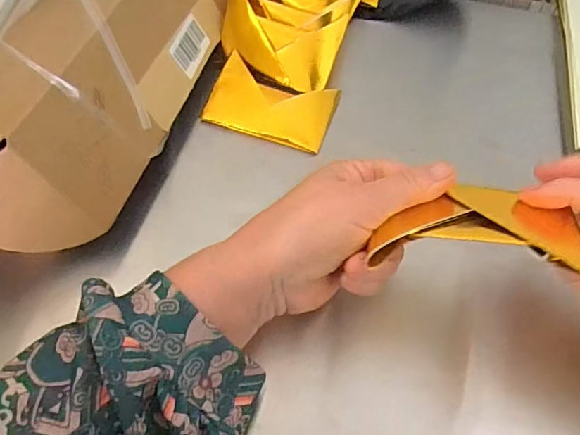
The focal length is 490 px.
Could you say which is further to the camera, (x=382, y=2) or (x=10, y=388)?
(x=382, y=2)

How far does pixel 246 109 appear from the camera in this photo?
1.312ft

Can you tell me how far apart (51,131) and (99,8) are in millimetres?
97

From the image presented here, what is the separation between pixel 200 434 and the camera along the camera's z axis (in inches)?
9.50

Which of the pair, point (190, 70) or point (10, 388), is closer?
point (10, 388)

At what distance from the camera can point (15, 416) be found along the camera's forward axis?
211mm

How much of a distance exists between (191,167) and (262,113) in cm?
7.2

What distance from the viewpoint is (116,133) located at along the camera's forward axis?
1.062 ft

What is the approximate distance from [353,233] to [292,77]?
0.714 feet

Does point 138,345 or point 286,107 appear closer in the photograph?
point 138,345

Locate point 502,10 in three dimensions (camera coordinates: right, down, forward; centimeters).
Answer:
(22.6, -22.1, 53.5)

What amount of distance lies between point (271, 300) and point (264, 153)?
0.508 ft

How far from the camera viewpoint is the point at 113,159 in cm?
32.2

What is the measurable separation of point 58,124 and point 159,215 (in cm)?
10.4

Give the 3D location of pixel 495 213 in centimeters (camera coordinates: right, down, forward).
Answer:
(11.6, -0.2, 28.4)

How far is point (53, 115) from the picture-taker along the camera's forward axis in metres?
0.286

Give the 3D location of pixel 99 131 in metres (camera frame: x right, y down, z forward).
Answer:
(-0.122, -0.055, 0.313)

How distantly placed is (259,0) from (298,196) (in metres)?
0.244

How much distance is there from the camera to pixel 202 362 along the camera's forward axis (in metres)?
0.244

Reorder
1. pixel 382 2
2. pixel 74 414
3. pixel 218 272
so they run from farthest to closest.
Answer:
pixel 382 2 → pixel 218 272 → pixel 74 414

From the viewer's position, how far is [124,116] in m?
0.330

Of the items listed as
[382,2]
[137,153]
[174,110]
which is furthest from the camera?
[382,2]

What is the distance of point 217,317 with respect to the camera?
247 millimetres
